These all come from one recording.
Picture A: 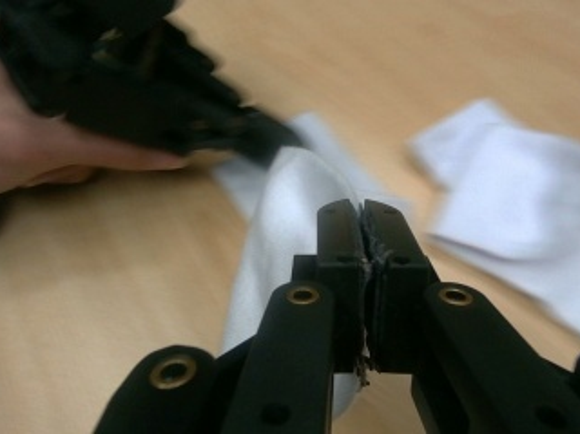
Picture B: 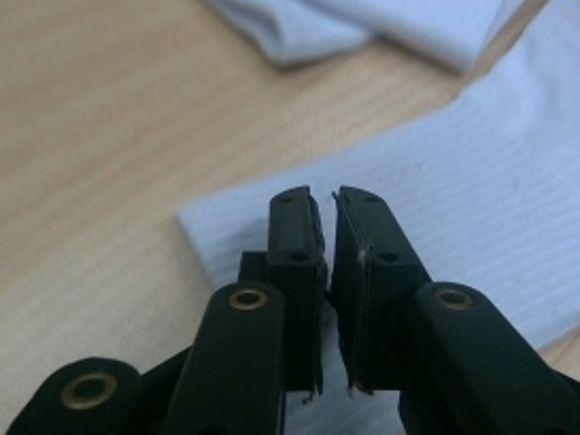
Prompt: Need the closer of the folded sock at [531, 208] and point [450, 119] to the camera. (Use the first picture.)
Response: folded sock at [531, 208]

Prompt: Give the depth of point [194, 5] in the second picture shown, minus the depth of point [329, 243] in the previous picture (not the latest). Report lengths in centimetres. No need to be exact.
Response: 9

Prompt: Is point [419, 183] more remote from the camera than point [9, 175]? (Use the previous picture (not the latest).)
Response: yes

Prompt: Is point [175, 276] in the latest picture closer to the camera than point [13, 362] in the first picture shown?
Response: yes

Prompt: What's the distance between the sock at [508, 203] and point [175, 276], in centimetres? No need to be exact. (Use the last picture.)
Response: 9

